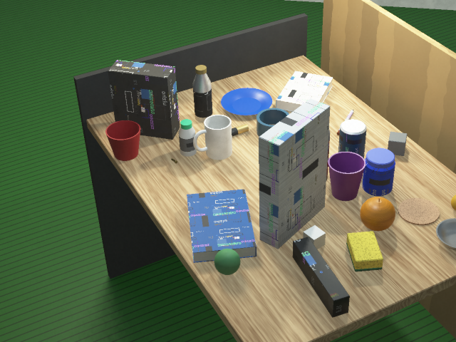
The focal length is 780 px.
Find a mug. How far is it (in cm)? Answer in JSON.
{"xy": [216, 137], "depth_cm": 201.4}
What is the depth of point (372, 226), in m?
1.782
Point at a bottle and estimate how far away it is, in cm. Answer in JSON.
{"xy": [187, 138], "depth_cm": 203.8}
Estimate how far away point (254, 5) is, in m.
4.236
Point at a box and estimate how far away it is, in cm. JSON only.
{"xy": [145, 97], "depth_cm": 207.6}
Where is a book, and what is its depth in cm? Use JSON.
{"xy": [220, 224], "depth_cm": 180.3}
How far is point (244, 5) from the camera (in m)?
4.240
